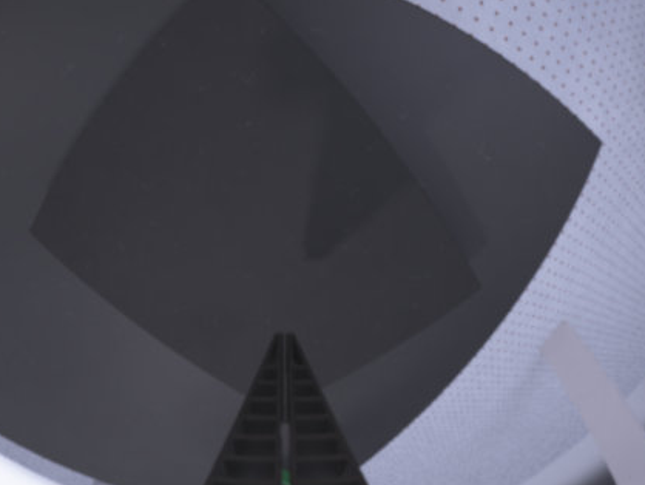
Out of the spot at (263, 22) and the spot at (639, 158), closest to the camera is the spot at (263, 22).
The spot at (156, 101) lies at roughly 11.6 cm from the camera.
The image puts the spot at (156, 230) at a depth of 14.5 cm.
Looking through the camera, the spot at (391, 400) is about 27.9 cm away.
The extra depth of the spot at (593, 406) over the spot at (502, 281) is 72.5 cm.
